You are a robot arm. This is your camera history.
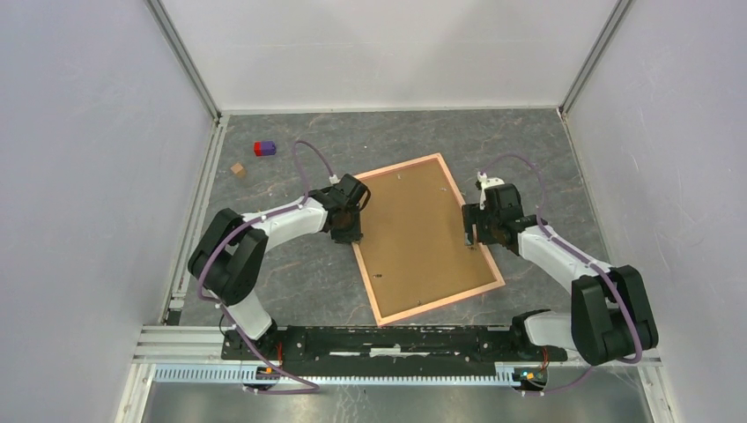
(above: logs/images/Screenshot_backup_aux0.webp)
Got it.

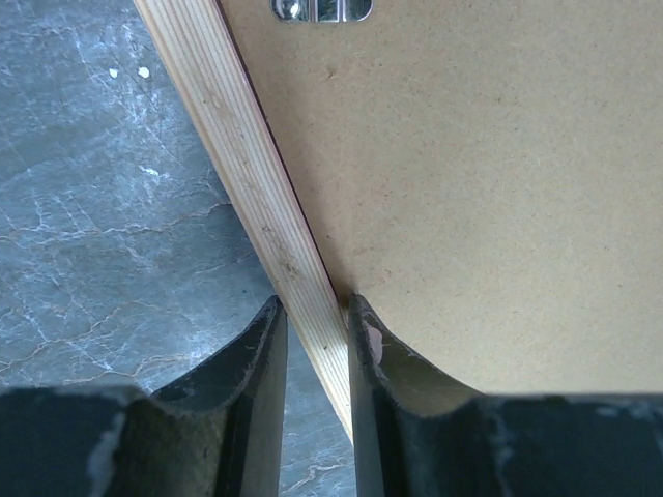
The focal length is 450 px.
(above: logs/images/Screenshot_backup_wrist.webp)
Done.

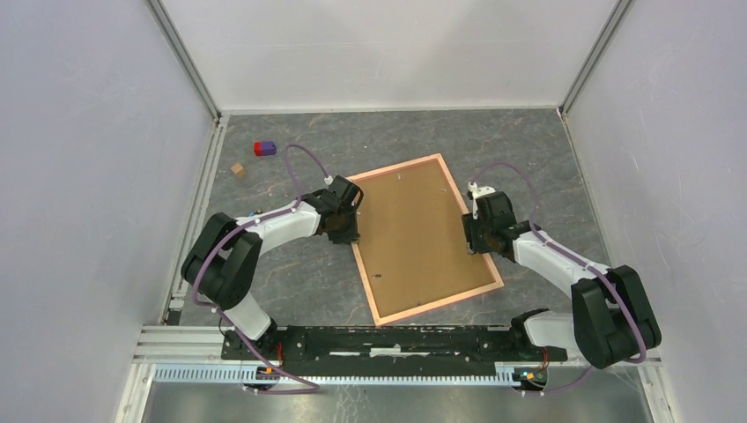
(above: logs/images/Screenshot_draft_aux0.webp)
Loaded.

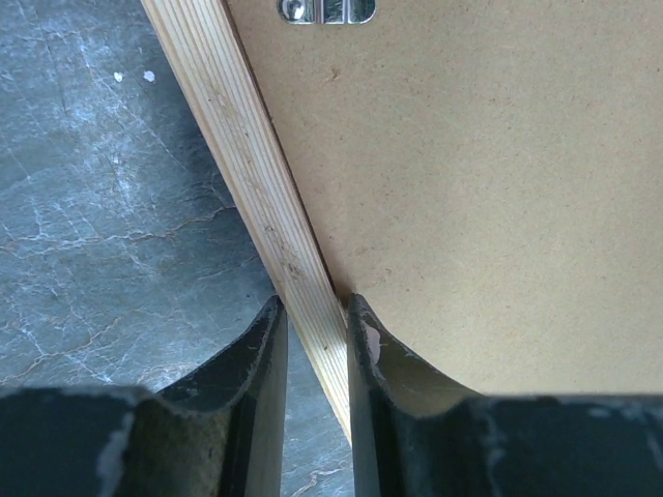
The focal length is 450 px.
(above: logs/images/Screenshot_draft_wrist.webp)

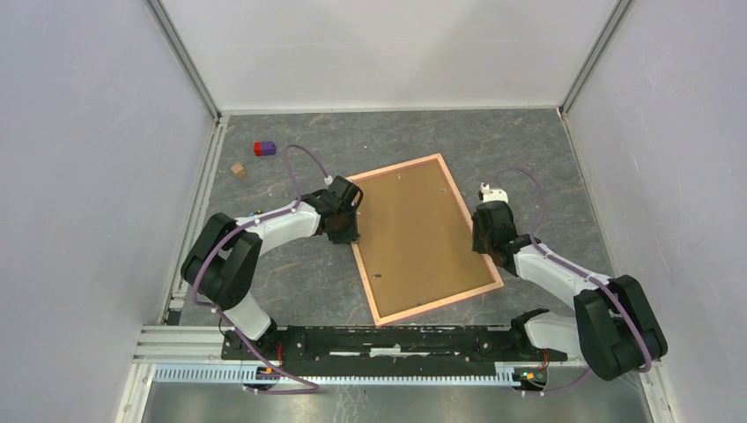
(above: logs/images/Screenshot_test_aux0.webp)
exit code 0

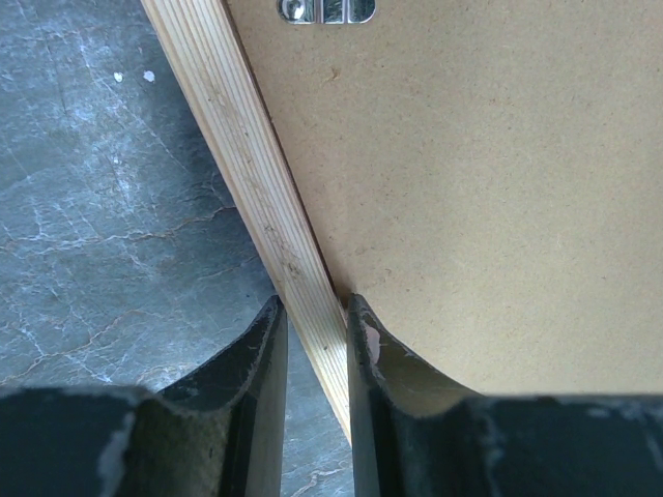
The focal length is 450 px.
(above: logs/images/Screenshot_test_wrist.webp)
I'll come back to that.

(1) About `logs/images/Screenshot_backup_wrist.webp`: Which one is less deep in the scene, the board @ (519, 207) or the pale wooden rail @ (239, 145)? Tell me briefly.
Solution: Going with the pale wooden rail.
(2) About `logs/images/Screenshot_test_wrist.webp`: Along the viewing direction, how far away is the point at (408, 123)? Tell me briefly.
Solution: I'd say 13.5 centimeters.
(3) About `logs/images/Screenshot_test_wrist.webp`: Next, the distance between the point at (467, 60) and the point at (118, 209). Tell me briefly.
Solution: They're about 11.0 centimeters apart.
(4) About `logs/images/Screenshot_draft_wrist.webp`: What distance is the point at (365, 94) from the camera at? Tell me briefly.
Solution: It's roughly 12.8 centimeters from the lens.
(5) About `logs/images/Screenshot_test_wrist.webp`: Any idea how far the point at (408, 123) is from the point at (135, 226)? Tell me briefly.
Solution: Close to 8.7 centimeters.
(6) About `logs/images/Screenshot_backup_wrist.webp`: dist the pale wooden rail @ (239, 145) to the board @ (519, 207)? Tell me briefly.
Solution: Best guess: 9.8 centimeters.
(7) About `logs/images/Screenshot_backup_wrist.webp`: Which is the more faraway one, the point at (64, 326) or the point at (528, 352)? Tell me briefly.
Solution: The point at (528, 352) is the more distant one.
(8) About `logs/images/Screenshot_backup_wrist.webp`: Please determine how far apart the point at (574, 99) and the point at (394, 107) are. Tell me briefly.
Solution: About 5.9 centimeters, straight-line.
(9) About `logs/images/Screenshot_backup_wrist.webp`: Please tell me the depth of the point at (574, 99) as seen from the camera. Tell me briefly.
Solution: Its depth is about 14.1 centimeters.
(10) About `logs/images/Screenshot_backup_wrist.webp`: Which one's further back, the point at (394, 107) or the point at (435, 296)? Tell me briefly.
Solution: I'd go with the point at (435, 296).
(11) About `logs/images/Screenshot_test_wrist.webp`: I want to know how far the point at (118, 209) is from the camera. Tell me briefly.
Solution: It's roughly 12.7 centimeters from the lens.
